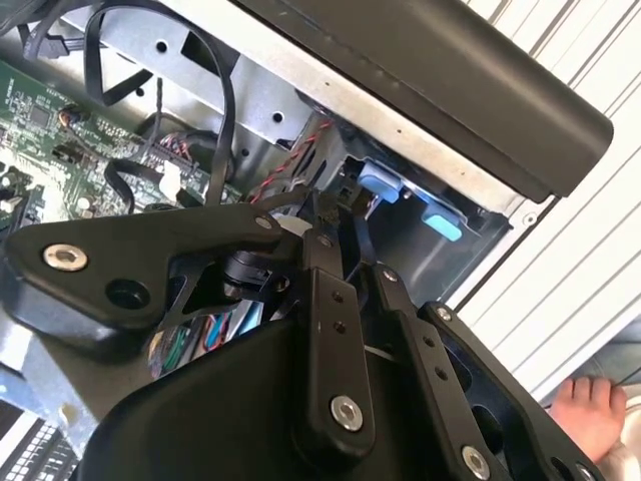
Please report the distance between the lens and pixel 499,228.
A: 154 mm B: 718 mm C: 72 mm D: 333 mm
A: 154 mm

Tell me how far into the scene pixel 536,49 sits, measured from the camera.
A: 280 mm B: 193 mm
A: 280 mm

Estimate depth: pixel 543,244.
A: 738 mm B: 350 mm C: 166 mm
B: 350 mm

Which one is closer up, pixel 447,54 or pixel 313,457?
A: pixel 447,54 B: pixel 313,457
B: pixel 313,457

